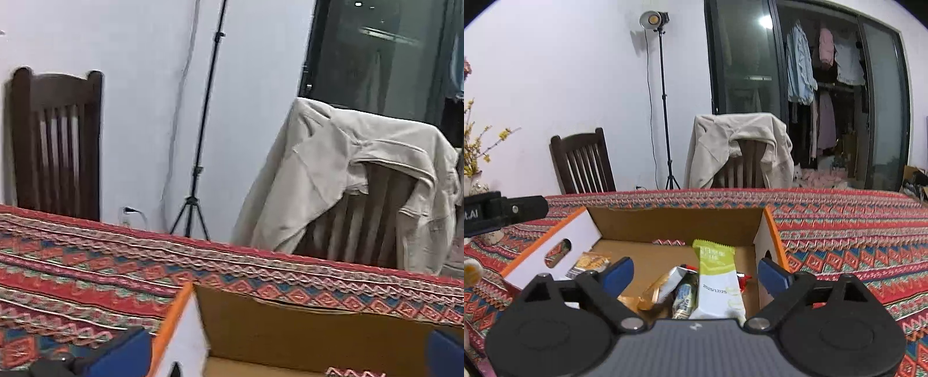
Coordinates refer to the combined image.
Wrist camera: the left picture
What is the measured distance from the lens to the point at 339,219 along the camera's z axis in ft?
3.925

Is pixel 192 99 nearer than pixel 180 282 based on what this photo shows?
No

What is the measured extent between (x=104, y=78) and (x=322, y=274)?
0.824m

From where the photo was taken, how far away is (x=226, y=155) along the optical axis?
1852 mm

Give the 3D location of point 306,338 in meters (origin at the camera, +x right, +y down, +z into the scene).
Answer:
(0.064, 0.131, 0.360)

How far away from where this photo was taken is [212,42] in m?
1.717

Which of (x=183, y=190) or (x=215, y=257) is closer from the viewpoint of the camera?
(x=215, y=257)

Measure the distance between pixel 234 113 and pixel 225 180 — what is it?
289 mm

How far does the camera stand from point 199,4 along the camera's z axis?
167.6 centimetres

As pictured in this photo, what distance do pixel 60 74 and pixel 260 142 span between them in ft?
3.534

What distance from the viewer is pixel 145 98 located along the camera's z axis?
4.882 feet

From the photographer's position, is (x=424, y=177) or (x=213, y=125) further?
(x=213, y=125)

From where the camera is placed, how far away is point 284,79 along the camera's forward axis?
72.38 inches

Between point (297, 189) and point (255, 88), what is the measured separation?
812 millimetres

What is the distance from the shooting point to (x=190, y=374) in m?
0.313

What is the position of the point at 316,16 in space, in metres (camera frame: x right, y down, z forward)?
(0.361, -0.786, 1.842)

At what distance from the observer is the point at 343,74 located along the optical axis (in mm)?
1970
